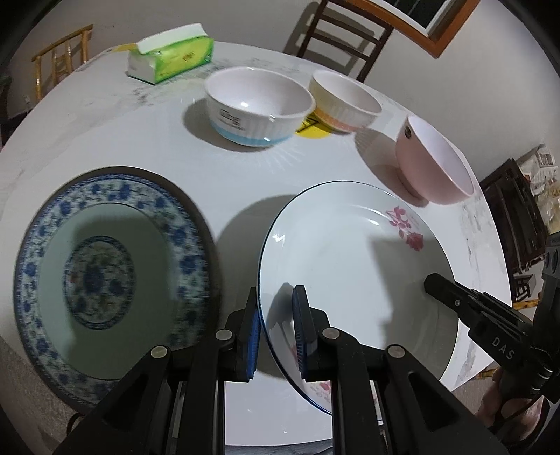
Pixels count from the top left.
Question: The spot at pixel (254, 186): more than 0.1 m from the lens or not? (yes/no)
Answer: yes

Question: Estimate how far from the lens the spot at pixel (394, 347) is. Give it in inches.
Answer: about 2.6 in

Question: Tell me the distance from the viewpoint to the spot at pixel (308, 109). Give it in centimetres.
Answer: about 18.5 cm

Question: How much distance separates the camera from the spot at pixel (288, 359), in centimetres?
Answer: about 9.4 cm

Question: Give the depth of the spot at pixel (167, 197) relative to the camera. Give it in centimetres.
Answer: about 14.6 cm

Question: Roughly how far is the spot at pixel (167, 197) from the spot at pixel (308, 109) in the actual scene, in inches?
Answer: about 6.1 in

